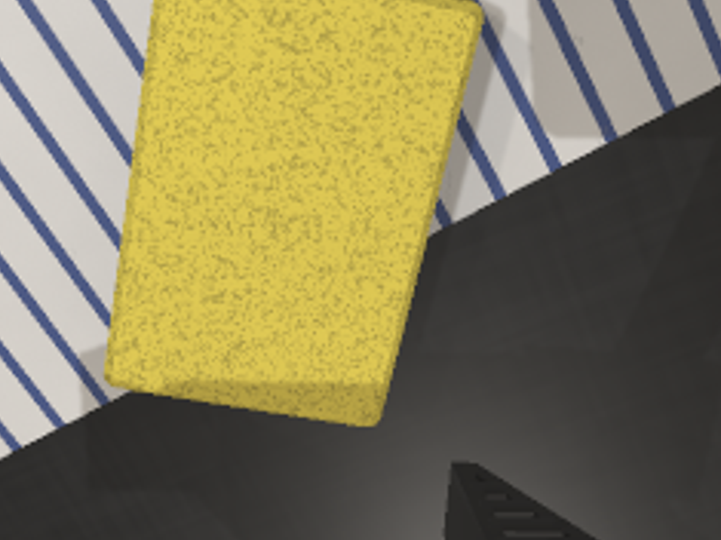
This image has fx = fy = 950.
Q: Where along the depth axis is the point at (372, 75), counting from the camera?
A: Approximately 188 mm
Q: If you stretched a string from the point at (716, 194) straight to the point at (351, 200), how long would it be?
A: Approximately 97 mm
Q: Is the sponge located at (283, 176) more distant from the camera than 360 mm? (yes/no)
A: No
